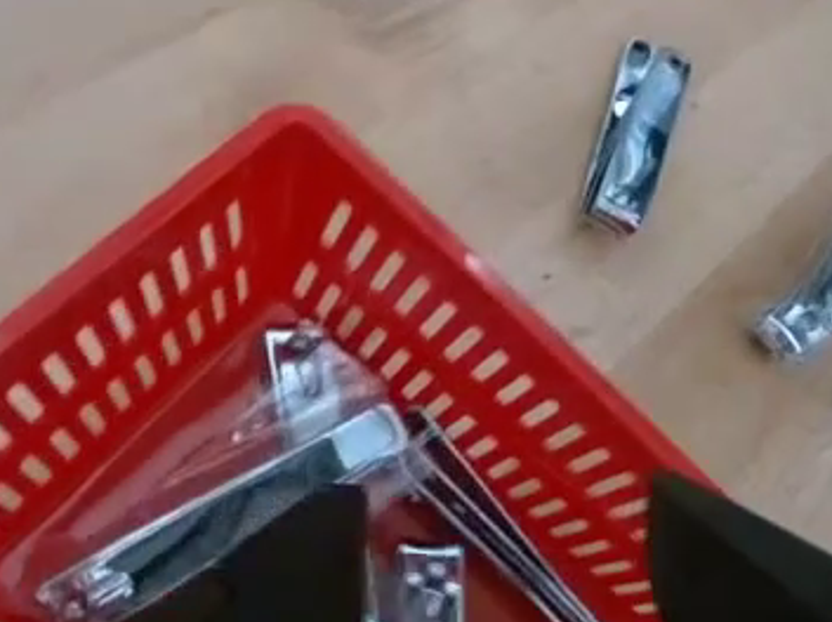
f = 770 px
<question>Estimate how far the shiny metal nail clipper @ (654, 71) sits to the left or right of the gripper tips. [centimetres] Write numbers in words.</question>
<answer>Right: six centimetres.</answer>
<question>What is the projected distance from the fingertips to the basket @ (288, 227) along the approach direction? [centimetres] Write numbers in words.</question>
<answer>Six centimetres.</answer>
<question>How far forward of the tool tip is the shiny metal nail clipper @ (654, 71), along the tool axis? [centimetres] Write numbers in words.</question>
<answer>Sixteen centimetres.</answer>
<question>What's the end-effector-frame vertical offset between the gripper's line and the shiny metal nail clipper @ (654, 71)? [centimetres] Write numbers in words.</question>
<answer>Up: six centimetres.</answer>
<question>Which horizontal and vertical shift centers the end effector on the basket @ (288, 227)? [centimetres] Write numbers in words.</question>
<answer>Left: four centimetres; up: three centimetres.</answer>
